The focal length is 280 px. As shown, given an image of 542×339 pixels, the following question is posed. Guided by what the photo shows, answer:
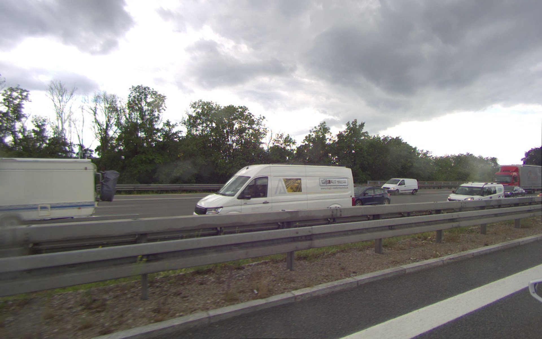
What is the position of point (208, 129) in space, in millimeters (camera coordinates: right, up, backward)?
(-14207, 8919, -61212)

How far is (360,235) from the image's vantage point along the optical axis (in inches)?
179

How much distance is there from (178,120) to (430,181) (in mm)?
49041

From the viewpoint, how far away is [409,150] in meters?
54.1

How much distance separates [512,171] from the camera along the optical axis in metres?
38.9

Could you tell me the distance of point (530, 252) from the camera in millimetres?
5413

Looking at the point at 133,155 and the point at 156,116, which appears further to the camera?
the point at 156,116

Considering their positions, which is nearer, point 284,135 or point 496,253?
point 496,253

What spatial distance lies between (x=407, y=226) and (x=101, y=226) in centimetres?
1077

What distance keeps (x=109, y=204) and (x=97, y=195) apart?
1.82 feet

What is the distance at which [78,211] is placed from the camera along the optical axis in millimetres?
10587

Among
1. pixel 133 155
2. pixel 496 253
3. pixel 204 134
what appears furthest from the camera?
pixel 204 134

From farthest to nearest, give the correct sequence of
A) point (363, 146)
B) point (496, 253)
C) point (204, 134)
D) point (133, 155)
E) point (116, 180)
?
1. point (204, 134)
2. point (133, 155)
3. point (363, 146)
4. point (116, 180)
5. point (496, 253)

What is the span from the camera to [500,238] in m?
6.28

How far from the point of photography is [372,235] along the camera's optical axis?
4681 mm

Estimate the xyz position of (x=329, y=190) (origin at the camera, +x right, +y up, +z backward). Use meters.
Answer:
(2.33, -0.75, -11.52)

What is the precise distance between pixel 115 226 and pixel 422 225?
34.7ft

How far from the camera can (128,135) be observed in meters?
47.2

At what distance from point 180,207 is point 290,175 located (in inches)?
343

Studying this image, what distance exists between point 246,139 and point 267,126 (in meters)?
9.39

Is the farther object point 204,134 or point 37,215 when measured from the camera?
point 204,134

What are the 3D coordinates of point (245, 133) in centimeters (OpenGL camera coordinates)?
(-563, 731, -5616)

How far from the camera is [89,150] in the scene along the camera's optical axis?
221 feet
